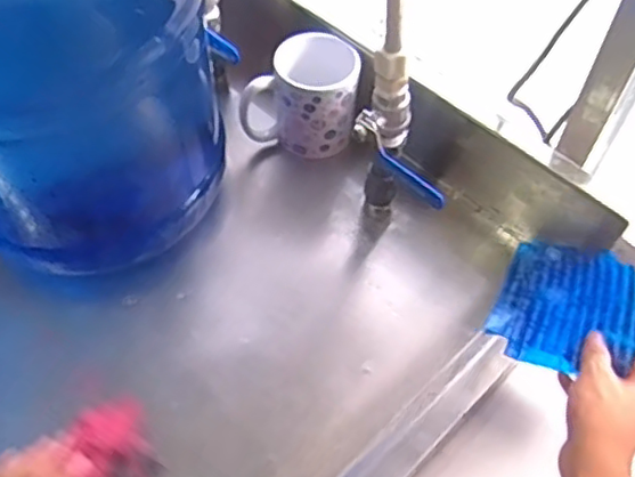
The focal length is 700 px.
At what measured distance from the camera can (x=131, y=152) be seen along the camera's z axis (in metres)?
0.543

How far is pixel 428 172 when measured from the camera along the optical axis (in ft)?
2.415

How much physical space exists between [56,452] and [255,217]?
362 mm

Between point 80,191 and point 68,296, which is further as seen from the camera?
point 68,296

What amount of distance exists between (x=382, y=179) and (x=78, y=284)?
0.992ft

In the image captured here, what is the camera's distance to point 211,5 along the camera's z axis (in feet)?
2.340

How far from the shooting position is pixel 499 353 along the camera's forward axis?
622 millimetres

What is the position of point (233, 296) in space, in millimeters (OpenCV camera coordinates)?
(-79, 54, 652)

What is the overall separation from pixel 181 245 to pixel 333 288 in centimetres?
15.2

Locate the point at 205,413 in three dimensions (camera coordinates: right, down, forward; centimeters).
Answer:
(-9.3, 14.6, 58.1)

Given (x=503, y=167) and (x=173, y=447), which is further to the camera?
(x=503, y=167)

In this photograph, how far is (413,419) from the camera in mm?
578

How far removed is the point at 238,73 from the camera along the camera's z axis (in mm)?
807

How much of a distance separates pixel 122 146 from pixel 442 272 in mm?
484

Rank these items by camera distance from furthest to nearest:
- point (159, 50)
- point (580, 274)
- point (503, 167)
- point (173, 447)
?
1. point (503, 167)
2. point (580, 274)
3. point (173, 447)
4. point (159, 50)

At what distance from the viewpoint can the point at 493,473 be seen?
1.945 ft

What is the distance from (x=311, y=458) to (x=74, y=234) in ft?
0.878

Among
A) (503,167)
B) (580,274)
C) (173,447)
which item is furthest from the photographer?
(503,167)

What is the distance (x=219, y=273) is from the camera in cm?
67.2

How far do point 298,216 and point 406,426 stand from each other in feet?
1.058

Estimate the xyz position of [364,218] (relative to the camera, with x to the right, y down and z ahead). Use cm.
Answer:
(4.7, -2.0, 71.7)

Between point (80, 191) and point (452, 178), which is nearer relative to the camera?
point (80, 191)

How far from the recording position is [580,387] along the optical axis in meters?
0.533
